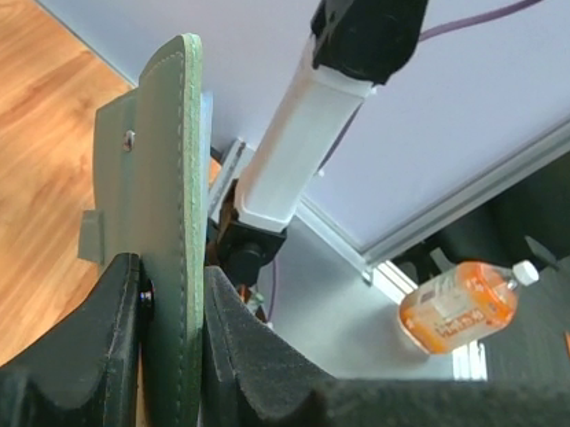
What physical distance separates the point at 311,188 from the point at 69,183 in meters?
0.437

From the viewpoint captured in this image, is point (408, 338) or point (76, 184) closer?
point (76, 184)

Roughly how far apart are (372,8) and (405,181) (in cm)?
53.9

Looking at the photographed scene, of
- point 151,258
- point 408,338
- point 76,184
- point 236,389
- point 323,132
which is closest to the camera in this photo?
point 236,389

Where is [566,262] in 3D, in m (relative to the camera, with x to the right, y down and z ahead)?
(2.097, 0.371, 4.944)

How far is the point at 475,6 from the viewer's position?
782 millimetres

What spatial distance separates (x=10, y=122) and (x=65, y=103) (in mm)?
97

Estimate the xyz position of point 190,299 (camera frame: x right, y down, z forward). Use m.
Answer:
(-0.018, 0.016, 0.110)

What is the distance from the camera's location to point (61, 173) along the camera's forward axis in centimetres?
64.8

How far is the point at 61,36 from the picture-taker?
2.564 ft

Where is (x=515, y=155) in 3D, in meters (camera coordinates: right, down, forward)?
(0.311, -0.080, 0.882)

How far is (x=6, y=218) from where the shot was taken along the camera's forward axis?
56.3 centimetres

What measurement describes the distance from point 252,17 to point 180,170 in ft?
2.529

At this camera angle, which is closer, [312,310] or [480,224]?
[312,310]

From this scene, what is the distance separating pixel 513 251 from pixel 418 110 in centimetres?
190.5

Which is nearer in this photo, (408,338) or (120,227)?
(120,227)

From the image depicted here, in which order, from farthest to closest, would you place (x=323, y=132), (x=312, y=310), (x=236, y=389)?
(x=312, y=310), (x=323, y=132), (x=236, y=389)

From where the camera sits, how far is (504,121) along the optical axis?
863 mm

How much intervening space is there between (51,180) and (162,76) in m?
0.562

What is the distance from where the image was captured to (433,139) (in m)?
0.897

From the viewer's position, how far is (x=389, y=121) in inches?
35.16

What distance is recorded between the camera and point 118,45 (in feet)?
2.927

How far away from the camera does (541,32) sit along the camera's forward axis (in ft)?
2.589
